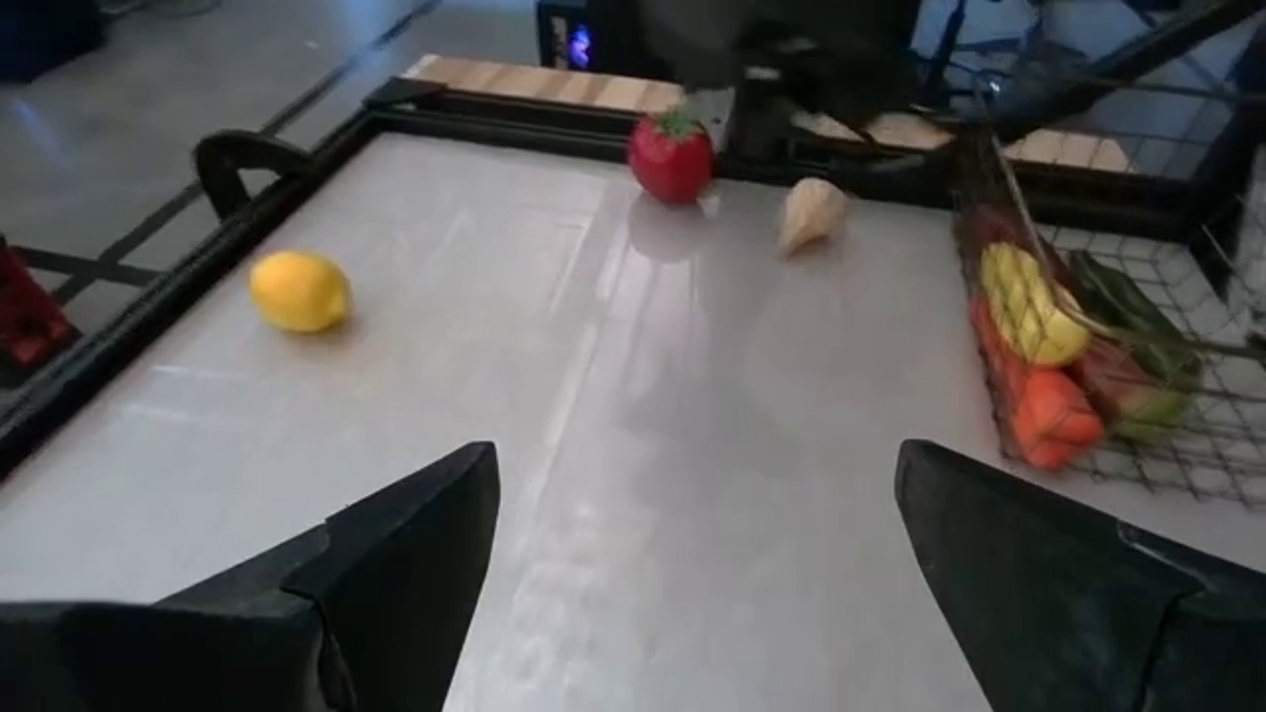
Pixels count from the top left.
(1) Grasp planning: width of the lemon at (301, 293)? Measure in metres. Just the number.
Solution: 0.058
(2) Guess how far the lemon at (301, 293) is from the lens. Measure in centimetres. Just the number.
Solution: 39.5
